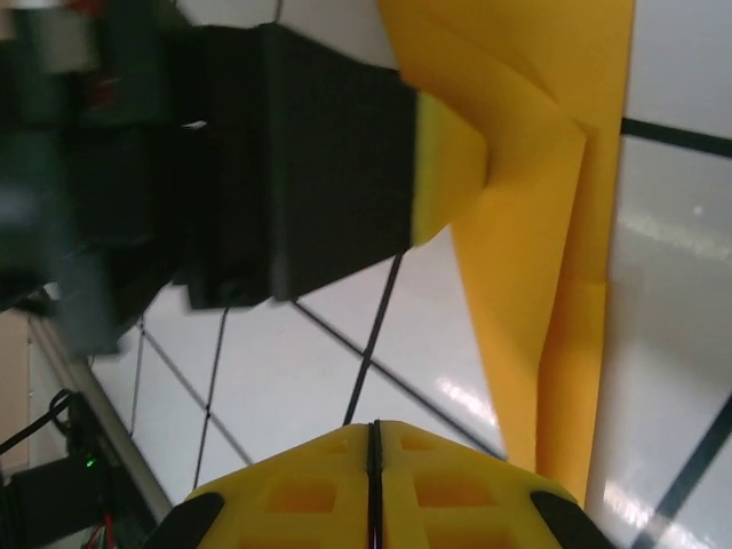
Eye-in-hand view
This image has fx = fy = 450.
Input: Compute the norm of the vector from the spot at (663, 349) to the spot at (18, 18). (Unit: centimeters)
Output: The distance is about 14.2 centimeters.
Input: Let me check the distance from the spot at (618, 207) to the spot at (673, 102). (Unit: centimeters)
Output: That's roughly 2.6 centimeters.
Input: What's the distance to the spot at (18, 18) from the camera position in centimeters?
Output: The camera is 6.8 centimeters from the spot at (18, 18).
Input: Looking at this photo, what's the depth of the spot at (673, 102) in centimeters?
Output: Close to 10.2 centimeters.
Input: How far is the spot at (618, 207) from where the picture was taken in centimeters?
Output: 11.1 centimeters.
